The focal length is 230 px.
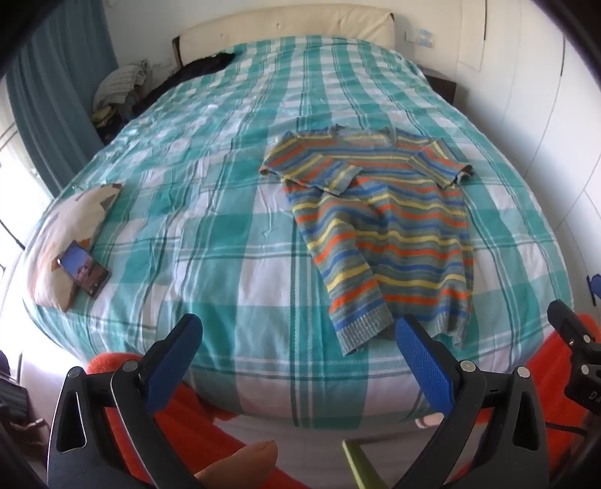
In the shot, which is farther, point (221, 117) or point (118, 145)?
point (118, 145)

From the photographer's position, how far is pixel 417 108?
23.68 inches

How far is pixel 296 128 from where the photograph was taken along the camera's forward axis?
0.542 meters

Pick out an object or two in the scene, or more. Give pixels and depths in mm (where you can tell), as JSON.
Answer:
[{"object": "teal checked bedspread", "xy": [210, 211], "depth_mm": 410}, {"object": "pale cushion", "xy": [71, 233]}, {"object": "phone", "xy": [85, 269]}, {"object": "small striped sweater", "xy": [383, 226], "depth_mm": 347}]

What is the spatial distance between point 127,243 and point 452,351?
60.5 centimetres

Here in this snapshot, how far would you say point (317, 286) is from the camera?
308mm

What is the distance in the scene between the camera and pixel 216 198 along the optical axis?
426mm

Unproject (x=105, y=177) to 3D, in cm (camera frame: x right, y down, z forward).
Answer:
(-66.8, -25.0, 57.4)

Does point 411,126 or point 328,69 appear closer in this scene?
point 411,126

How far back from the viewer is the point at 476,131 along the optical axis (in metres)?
0.503

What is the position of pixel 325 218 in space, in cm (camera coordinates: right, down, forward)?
(4.5, -4.8, 35.4)

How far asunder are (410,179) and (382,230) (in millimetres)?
155

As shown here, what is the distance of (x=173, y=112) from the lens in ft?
2.892

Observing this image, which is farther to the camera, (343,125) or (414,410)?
(343,125)

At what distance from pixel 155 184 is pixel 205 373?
0.453 m

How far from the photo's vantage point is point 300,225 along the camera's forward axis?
0.362m

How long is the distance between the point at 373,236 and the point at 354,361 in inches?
7.19

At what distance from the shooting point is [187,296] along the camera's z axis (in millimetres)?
314
